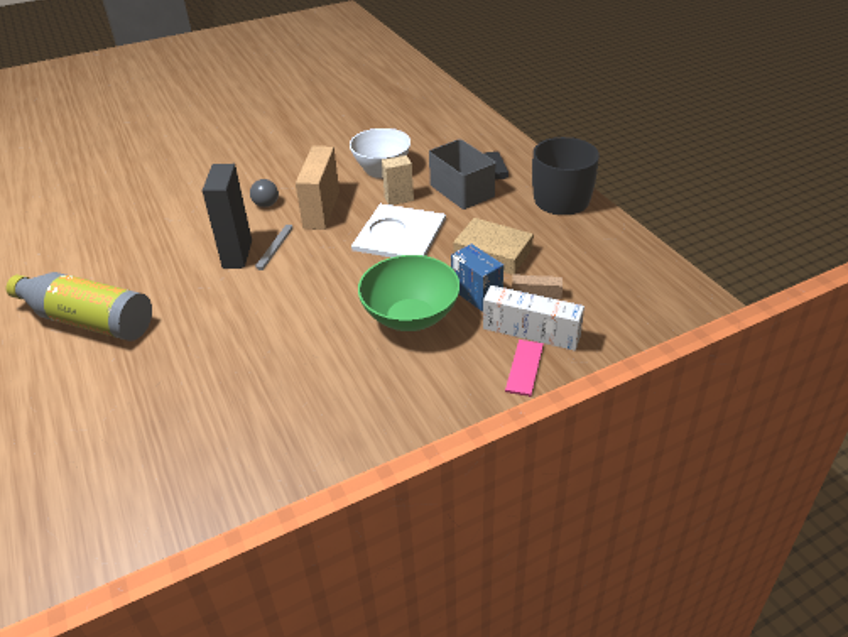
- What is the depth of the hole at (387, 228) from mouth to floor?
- 0.2 in.
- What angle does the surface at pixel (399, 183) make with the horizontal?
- 90°.
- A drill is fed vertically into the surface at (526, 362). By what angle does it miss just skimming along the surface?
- 90°.
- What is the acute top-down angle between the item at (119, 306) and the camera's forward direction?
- 67°.
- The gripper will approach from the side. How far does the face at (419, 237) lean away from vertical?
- 89°.
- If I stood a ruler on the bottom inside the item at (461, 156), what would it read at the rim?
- 2.3 in.
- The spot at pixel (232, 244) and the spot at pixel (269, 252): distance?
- 2.4 in.
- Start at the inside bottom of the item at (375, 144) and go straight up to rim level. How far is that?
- 1.8 in.
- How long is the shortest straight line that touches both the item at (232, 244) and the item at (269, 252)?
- 0.6 in.
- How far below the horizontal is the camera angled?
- 42°.
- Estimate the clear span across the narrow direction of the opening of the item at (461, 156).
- 2.3 in.
